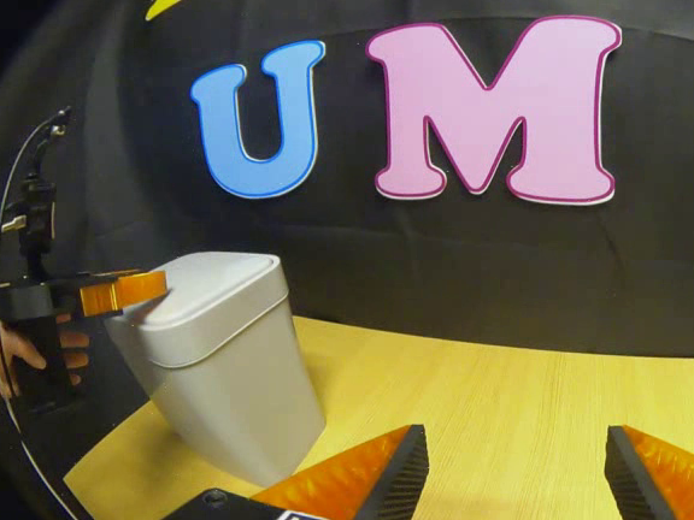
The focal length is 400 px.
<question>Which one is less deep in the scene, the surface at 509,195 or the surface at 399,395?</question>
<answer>surface at 509,195</answer>
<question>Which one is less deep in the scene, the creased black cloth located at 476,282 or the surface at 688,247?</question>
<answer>surface at 688,247</answer>
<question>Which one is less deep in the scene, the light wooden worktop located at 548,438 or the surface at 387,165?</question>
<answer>light wooden worktop located at 548,438</answer>
